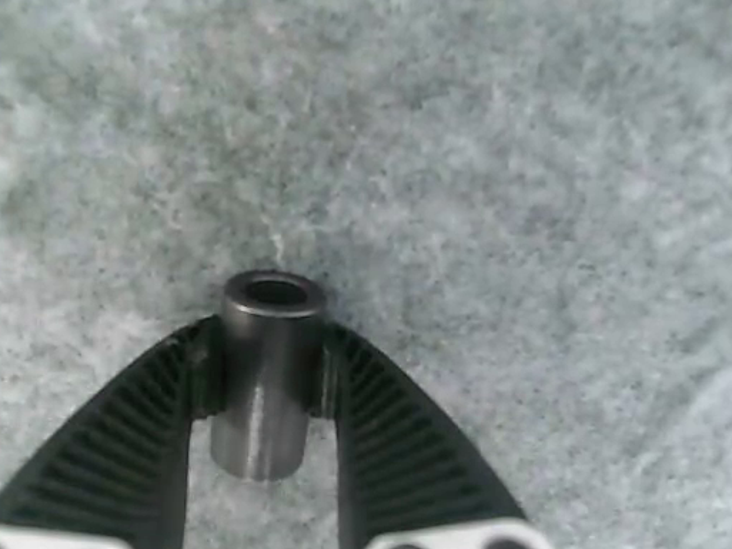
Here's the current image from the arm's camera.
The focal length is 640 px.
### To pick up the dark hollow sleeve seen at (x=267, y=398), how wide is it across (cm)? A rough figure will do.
2

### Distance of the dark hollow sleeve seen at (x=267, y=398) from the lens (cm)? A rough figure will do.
11

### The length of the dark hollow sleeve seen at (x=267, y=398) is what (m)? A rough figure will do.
0.04

